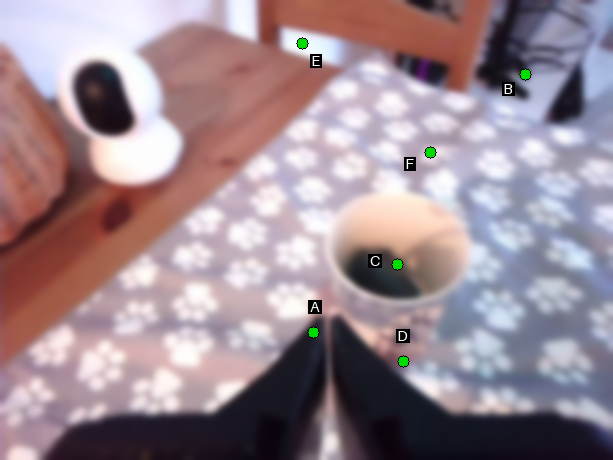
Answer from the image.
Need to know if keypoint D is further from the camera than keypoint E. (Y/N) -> N.
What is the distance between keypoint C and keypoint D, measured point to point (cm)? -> 6.5 centimeters.
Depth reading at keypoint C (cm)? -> 30.5 centimeters.
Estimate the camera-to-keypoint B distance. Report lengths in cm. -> 111.3 centimeters.
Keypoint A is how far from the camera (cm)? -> 11.9 centimeters.
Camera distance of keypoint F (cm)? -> 41.4 centimeters.
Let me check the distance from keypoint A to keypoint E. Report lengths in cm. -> 70.8 centimeters.
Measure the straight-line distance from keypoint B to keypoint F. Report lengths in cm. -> 88.7 centimeters.
